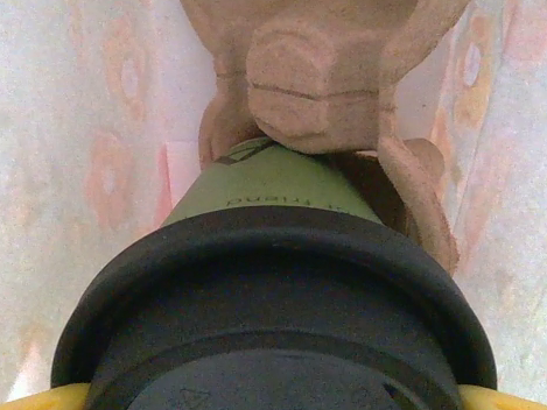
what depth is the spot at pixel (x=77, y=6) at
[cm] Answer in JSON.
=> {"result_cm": 17.1}
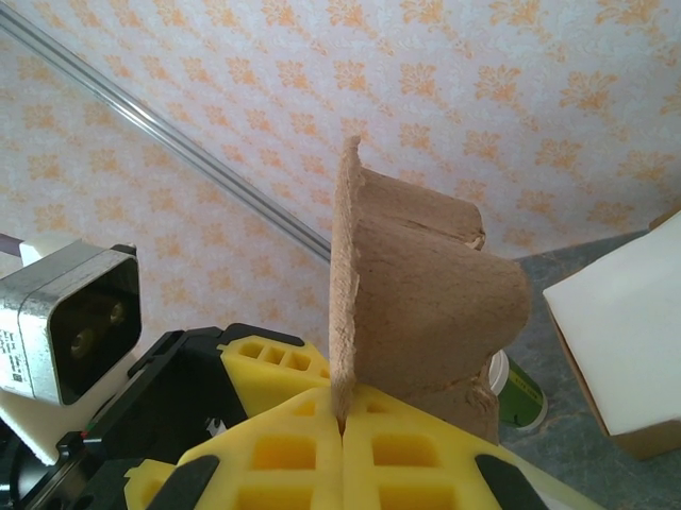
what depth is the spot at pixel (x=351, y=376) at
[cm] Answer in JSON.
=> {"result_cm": 7.8}
